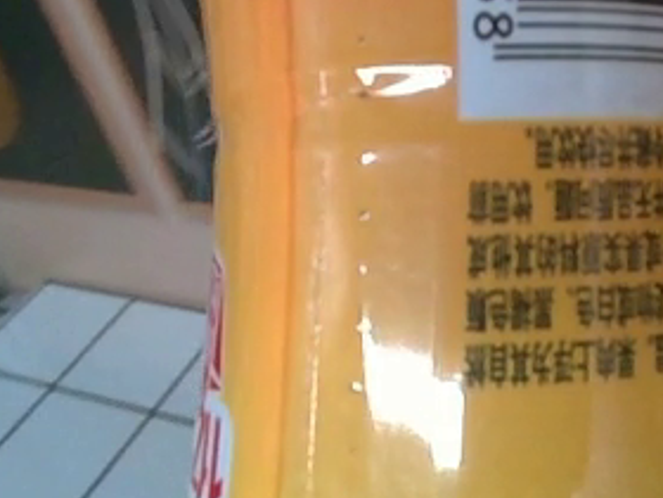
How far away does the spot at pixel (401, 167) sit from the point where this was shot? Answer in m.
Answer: The depth is 0.061 m.
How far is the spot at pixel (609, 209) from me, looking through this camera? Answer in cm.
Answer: Roughly 6.0 cm.
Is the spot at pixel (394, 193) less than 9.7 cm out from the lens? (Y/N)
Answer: Y
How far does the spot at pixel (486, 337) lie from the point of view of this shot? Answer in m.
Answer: Depth: 0.059 m.
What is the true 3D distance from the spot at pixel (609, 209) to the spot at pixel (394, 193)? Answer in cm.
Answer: About 1.4 cm.
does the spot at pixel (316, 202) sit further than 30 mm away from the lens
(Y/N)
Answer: Y
